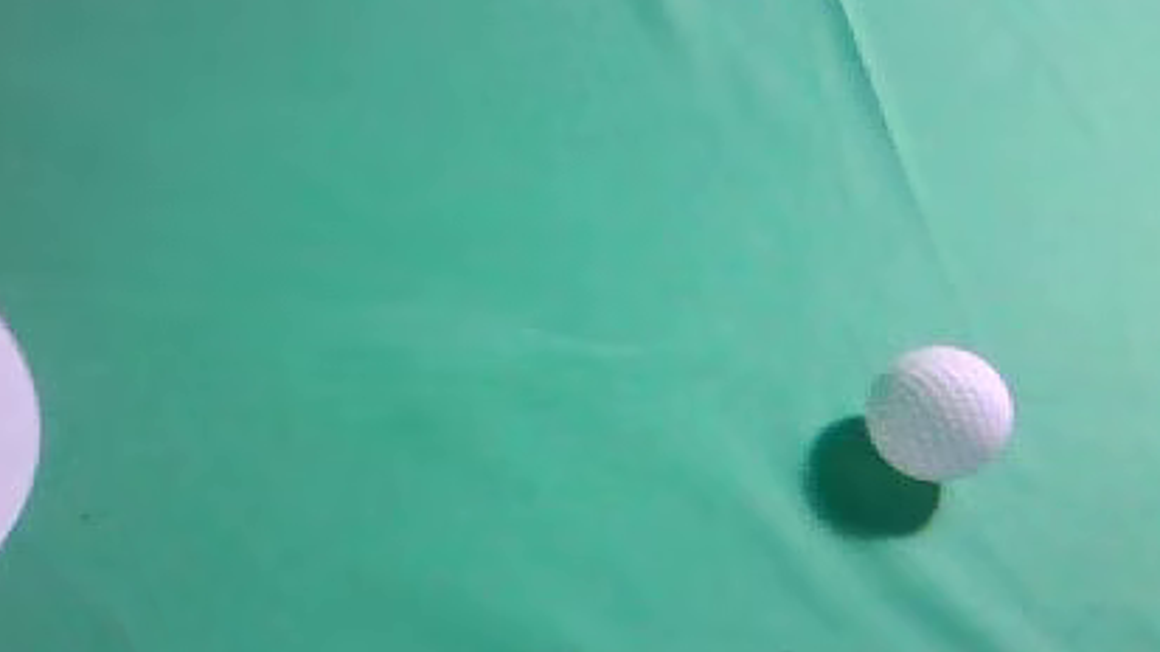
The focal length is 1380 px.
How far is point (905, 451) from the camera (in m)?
0.40
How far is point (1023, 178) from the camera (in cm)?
53.2
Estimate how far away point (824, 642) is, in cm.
37.1
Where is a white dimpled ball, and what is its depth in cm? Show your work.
Position in the image: (942, 406)
Opposite edges: (891, 464), (988, 367)
Apparent size = √((988 - 891)² + (464 - 367)²) = 137 px
True size ≈ 3.8 cm
Depth = focal length × true size / apparent size = 1380 × 3.8 / 137 = 38.3 cm
